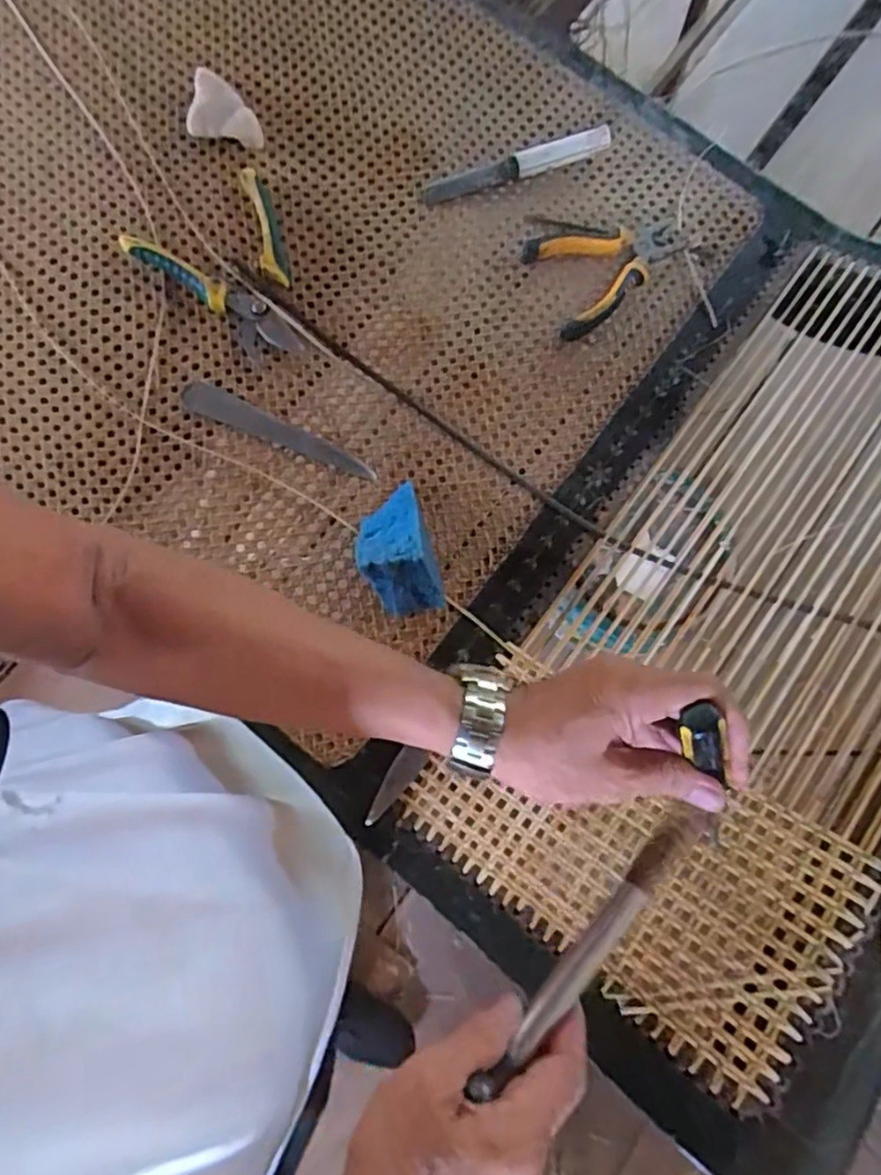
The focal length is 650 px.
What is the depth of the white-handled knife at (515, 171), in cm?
64.4
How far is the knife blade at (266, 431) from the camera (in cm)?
59.2
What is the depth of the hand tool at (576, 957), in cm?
37.2
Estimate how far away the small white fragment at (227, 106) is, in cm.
63.1
